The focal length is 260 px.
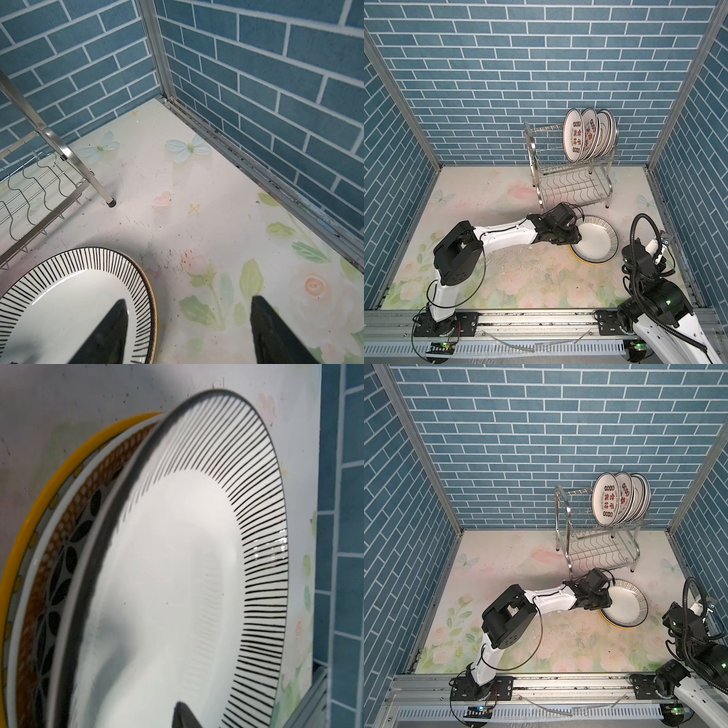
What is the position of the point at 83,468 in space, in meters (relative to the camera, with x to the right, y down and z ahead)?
(-0.034, -0.025, 0.086)

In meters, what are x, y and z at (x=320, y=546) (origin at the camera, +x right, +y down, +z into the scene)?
(0.219, 0.003, 0.500)

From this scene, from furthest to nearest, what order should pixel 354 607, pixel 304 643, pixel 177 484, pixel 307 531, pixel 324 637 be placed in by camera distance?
pixel 324 637 → pixel 354 607 → pixel 304 643 → pixel 307 531 → pixel 177 484

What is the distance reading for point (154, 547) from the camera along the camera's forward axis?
129 mm

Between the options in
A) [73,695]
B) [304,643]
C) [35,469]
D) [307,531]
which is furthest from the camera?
[304,643]

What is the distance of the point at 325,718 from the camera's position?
55.7 cm

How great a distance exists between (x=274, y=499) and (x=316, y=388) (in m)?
0.265

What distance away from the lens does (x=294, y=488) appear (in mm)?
353

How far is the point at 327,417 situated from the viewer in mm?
457

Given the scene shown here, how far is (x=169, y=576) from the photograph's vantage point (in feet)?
0.464

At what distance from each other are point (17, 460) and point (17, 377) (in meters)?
0.033

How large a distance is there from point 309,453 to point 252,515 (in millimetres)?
243

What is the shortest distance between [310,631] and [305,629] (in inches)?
0.92

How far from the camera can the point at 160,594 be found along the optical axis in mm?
136

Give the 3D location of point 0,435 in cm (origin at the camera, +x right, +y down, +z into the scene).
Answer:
(-7.6, -4.4, 9.8)

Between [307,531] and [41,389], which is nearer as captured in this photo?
[41,389]

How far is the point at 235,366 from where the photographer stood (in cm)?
23.7

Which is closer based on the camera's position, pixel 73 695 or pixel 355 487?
pixel 73 695

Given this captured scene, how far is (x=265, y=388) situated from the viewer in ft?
0.914

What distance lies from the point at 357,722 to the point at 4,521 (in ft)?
2.104

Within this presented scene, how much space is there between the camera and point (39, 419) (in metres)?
0.111

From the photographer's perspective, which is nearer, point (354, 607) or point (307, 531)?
point (307, 531)
